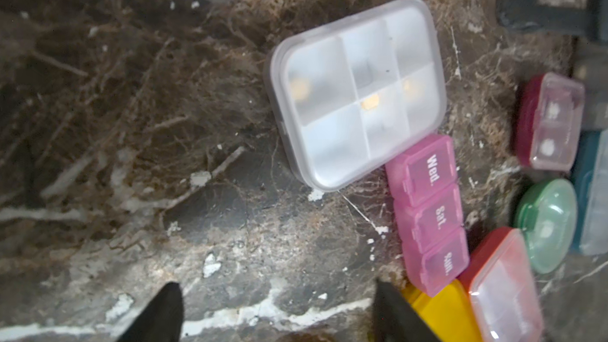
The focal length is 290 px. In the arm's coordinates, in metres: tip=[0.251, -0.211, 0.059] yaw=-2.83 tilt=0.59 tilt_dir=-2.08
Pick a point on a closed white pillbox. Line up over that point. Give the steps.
Closed white pillbox: pixel (357, 91)
Going straight down, the gripper lands at: (230, 240)
Error right in the image ≈ 0.056 m
Error up in the image ≈ 0.067 m
Image right, in the arm's axes = (cos(yaw), sin(yaw)) = (cos(-2.83), sin(-2.83)) = (-0.952, -0.307)
Image up, in the arm's axes = (-sin(yaw), cos(yaw)) = (0.307, -0.952)
Move = error right * image right + error up * image up = 0.056 * (-0.952, -0.307) + 0.067 * (0.307, -0.952) = (-0.033, -0.081) m
Goal = tip + move = (0.251, -0.211) + (-0.033, -0.081) = (0.218, -0.292) m
Distance to move = sqrt((-0.033)^2 + (-0.081)^2) = 0.087 m
Lined up before the move (within 0.02 m)? 0.087 >= 0.02, so no
